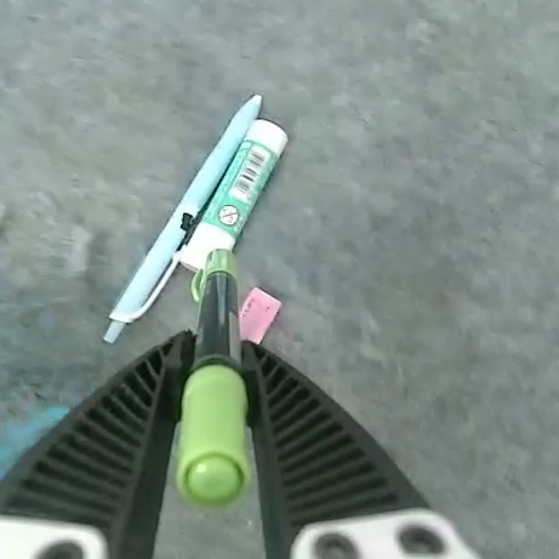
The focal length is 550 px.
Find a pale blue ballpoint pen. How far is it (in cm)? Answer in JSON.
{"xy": [154, 271], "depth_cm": 25.8}
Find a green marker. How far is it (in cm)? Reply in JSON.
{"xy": [214, 467], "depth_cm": 9.4}
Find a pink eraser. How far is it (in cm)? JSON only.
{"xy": [260, 309], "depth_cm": 25.7}
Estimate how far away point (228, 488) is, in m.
0.095
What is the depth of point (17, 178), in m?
0.264
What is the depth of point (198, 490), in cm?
9.5
